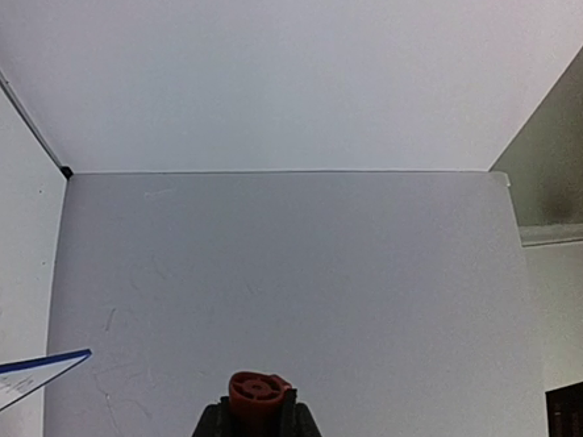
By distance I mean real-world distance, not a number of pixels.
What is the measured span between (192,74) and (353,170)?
0.439 m

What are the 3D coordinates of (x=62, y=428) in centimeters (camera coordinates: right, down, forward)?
(-40.4, 38.7, 67.7)

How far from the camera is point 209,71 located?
0.635 m

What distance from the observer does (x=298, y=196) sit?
0.919m

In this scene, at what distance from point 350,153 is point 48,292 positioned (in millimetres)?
643

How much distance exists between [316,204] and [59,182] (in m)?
0.518

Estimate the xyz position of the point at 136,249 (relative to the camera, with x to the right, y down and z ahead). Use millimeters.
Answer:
(-304, 63, 842)

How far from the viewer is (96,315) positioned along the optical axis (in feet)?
2.553

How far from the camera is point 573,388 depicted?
183.1 centimetres

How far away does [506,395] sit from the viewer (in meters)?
0.784

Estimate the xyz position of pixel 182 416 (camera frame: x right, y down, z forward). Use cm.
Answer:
(-18.8, 35.4, 72.7)

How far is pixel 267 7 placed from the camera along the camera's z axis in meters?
0.530

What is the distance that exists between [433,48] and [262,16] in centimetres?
26.2

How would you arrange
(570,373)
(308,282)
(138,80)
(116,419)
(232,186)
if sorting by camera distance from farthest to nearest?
(570,373)
(232,186)
(308,282)
(116,419)
(138,80)

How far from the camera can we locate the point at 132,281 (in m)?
0.816

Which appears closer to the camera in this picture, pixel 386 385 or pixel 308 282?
pixel 386 385

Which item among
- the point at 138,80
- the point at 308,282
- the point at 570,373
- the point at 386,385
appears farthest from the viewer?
the point at 570,373

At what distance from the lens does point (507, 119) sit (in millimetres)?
792

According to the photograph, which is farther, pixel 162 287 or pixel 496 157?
pixel 496 157

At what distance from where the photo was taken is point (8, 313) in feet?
1.886

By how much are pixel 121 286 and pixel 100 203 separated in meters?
0.187

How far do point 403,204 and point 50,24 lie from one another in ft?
2.439

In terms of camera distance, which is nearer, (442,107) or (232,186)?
(442,107)
